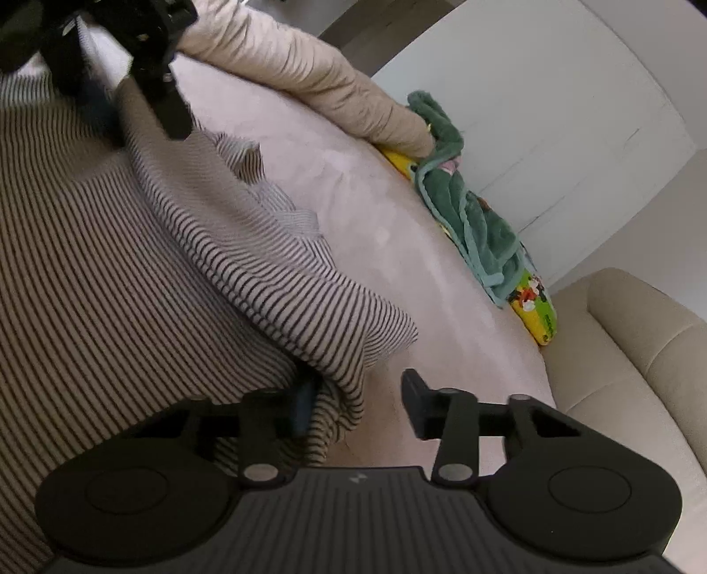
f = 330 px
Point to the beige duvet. [309, 74]
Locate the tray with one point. No tray in view
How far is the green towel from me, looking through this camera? 39.5 inches
